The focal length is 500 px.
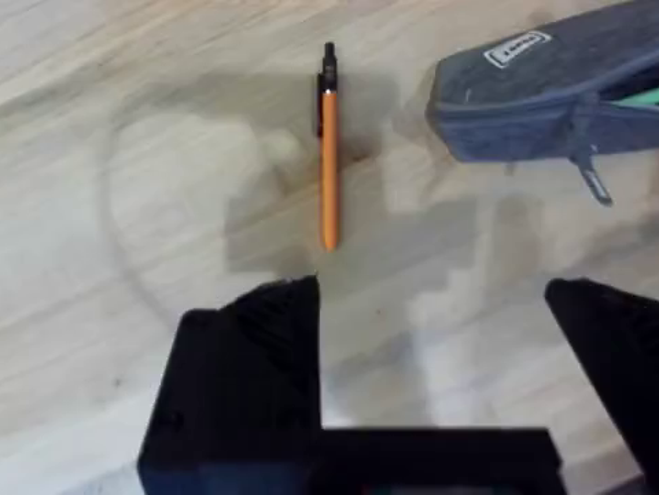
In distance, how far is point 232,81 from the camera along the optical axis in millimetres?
353

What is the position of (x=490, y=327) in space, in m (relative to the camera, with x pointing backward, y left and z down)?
(-0.409, -0.131, 0.066)

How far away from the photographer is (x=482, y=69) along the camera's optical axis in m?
0.325

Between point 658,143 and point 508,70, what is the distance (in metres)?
0.105

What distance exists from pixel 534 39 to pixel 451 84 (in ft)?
0.189

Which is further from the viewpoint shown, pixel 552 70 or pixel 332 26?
pixel 332 26

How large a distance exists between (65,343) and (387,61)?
317mm

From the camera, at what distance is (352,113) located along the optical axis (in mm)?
366

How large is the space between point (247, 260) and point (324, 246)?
0.194 ft

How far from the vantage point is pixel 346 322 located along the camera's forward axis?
394 mm

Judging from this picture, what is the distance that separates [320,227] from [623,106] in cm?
20.7

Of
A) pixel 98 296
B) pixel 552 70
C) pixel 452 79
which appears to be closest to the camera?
pixel 552 70

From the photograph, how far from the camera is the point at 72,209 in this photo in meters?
0.356

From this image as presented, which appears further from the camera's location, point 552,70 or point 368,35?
point 368,35

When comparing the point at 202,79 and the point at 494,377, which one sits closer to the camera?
the point at 202,79

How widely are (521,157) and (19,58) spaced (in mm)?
349

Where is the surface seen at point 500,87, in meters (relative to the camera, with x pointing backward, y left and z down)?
(-0.306, -0.104, -0.097)

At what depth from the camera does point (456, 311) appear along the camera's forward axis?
1.323 ft

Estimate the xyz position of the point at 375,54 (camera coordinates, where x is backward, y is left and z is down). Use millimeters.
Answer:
(-360, -33, -138)

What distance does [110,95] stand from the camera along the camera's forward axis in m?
0.345

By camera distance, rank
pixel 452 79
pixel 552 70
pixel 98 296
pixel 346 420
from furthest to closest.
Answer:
pixel 346 420
pixel 98 296
pixel 452 79
pixel 552 70

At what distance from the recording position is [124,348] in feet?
1.240

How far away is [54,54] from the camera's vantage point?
33.7 centimetres
